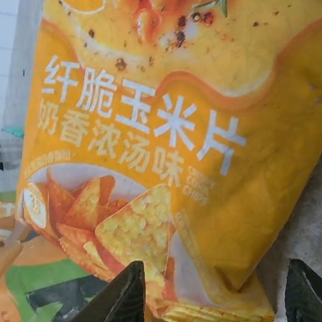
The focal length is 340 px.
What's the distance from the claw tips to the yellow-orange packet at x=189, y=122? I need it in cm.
4.6 cm

